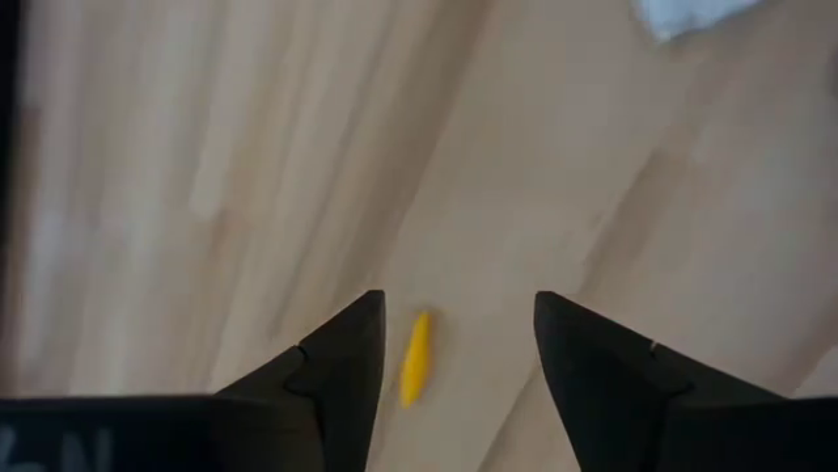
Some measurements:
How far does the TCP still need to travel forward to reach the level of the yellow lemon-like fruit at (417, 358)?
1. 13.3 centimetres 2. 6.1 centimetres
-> 1
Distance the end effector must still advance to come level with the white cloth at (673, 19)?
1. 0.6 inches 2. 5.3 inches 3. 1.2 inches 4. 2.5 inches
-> 2
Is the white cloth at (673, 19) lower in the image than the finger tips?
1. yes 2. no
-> 2
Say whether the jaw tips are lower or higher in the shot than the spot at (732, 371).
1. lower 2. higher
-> 2
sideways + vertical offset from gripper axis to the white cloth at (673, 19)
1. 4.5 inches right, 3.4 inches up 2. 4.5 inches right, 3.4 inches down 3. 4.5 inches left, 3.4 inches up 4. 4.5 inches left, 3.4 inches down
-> 1
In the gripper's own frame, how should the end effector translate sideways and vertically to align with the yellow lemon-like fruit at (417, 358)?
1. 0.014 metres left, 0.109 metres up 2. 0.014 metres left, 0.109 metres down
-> 2
